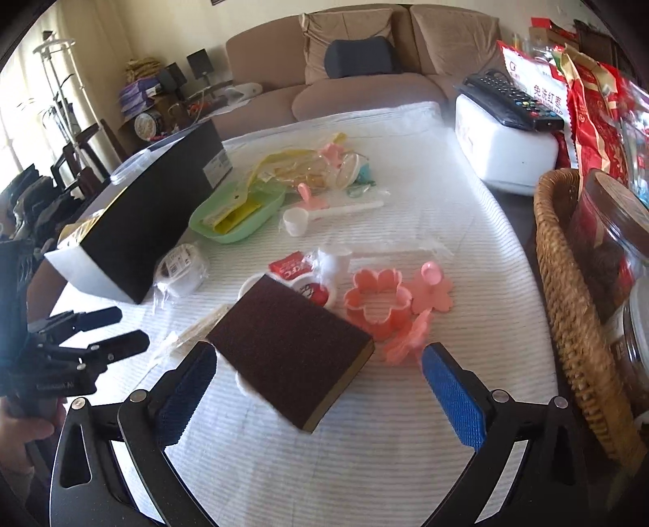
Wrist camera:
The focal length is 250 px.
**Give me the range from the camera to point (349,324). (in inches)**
~5.8 in

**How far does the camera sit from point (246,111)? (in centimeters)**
~93.2 cm

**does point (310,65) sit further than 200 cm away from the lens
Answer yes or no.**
no

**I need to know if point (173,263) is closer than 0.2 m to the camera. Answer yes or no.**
no

